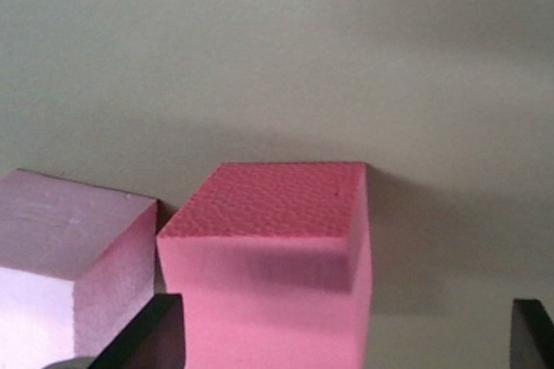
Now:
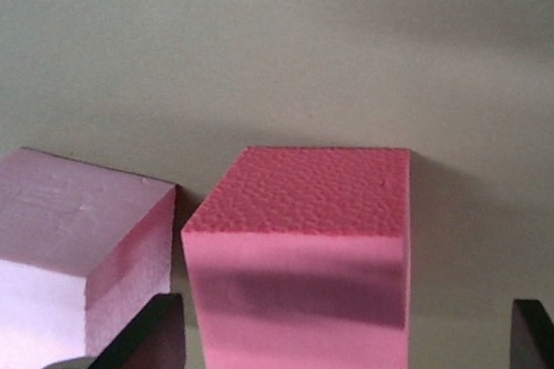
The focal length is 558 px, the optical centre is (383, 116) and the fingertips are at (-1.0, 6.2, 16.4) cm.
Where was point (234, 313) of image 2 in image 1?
[204, 309]
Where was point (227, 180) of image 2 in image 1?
[199, 192]
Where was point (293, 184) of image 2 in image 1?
[257, 195]
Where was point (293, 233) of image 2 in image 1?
[253, 236]
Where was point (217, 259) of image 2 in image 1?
[187, 260]
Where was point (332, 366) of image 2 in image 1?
[292, 357]
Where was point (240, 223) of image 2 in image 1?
[208, 228]
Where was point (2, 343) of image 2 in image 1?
[0, 343]
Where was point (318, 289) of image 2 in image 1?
[276, 285]
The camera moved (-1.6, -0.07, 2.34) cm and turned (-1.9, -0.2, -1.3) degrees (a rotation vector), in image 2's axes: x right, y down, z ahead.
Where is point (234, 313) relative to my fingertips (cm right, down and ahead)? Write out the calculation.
Same point in image 1: (204, 309)
Lens distortion: small
Corrected for the turn = (204, 309) rotated by (1.9, 0.2, 1.3) degrees = (204, 284)
Disparity in x = 204 − 234 = -30 px
Pixels from centre = 204 − 383 = -179 px
Depth = (focal length × move right − pixels from centre × move ahead) / disparity = (558 × (-1.6) − (-179) × 2.34) / (-30) = (-892.8 − (-418.86)) / (-30) = -473.94 / (-30) = 15.8 cm
Right of the camera = (x − centre x) × depth / focal length = (234 − 383) × 15.8 / 558 = -4.2 cm
Down from the camera = (y − centre y) × depth / focal length = (313 − 116) × 15.8 / 558 = 5.6 cm
Offset = (right, down, depth) − fingertips = (-4.2, 5.6, 15.8) − (-1.0, 6.2, 16.4) = (-3.2, -0.6, -0.6) cm
Between the fingers? maybe
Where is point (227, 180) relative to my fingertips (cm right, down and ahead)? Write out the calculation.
Same point in image 1: (199, 192)
Lens distortion: small
Corrected for the turn = (199, 192) rotated by (1.9, 0.2, 1.3) degrees = (200, 169)
Disparity in x = 200 − 227 = -27 px
Pixels from centre = 200 − 383 = -183 px
Depth = (focal length × move right − pixels from centre × move ahead) / disparity = (558 × (-1.6) − (-183) × 2.34) / (-27) = (-892.8 − (-428.22)) / (-27) = -464.58 / (-27) = 17.2 cm
Right of the camera = (x − centre x) × depth / focal length = (227 − 383) × 17.2 / 558 = -4.8 cm
Down from the camera = (y − centre y) × depth / focal length = (180 − 116) × 17.2 / 558 = 2.0 cm
Offset = (right, down, depth) − fingertips = (-4.8, 2.0, 17.2) − (-1.0, 6.2, 16.4) = (-3.8, -4.2, 0.8) cm
Between the fingers? no
